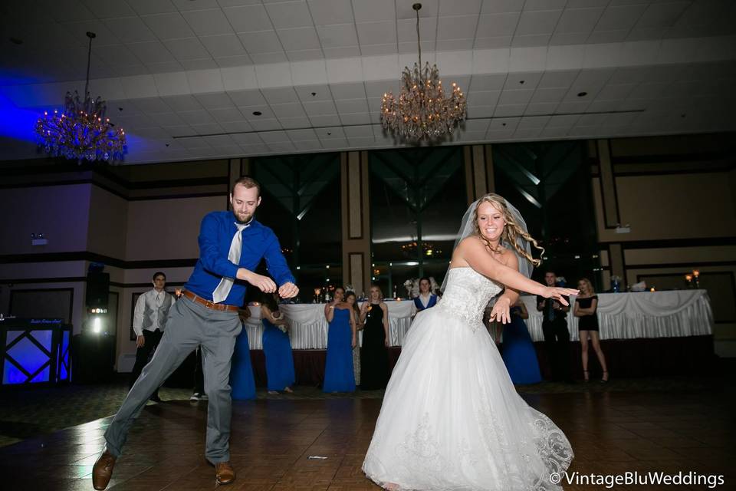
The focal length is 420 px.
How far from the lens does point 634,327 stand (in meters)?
6.39

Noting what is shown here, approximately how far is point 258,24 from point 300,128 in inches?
117

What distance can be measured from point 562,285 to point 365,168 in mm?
5885

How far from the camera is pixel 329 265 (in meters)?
10.6

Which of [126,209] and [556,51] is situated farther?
[126,209]

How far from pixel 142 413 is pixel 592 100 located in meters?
9.04

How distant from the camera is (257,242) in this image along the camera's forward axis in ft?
7.90

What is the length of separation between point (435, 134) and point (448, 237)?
14.2ft

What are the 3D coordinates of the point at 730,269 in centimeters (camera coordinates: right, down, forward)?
(828, 55, 949)

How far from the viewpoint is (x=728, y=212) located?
385 inches

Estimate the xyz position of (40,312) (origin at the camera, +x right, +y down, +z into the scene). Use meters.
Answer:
(-7.08, 1.45, 8.98)

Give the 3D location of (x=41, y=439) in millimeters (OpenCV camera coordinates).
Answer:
(-2534, 1510, 3227)

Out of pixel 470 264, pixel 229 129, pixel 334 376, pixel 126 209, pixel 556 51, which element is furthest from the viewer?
pixel 126 209

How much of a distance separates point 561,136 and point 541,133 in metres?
0.58

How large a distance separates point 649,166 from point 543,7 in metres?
6.08

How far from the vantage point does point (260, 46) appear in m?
6.86

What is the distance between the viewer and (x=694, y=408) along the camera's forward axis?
3857 mm

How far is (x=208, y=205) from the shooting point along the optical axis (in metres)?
10.8

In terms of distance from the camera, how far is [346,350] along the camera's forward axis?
589 cm

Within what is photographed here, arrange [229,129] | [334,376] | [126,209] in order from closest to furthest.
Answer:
1. [334,376]
2. [229,129]
3. [126,209]

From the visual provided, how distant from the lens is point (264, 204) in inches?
445

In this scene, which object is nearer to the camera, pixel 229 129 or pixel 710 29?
pixel 710 29

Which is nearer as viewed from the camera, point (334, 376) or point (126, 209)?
point (334, 376)
